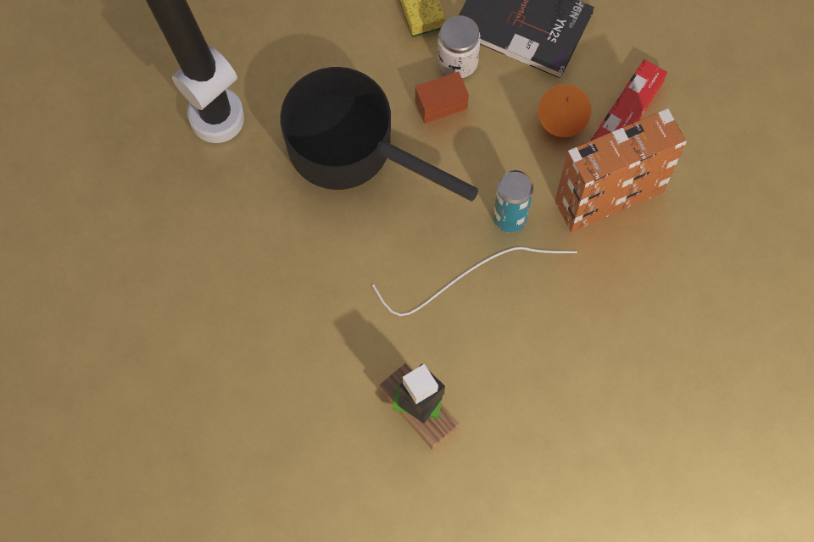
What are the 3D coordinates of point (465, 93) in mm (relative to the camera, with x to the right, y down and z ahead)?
(91, -279, 2268)

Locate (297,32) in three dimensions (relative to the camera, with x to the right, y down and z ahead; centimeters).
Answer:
(-18.0, -39.0, 236.2)

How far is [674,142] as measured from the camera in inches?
81.79

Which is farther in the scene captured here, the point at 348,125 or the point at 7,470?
the point at 348,125

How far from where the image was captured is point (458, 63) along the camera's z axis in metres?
2.276

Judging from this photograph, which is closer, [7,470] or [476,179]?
[7,470]

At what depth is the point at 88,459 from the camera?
2142mm

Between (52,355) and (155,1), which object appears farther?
(52,355)

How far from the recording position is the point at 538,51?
2.327m

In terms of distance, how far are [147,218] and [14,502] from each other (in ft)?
1.562

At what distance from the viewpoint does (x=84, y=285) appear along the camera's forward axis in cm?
222.7

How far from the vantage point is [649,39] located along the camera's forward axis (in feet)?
7.729

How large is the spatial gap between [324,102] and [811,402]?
88.8 cm

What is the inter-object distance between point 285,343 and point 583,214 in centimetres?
49.4

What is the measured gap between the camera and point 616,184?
2.120 meters

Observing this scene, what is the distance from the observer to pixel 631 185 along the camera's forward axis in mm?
2157

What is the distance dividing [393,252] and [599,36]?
501 millimetres
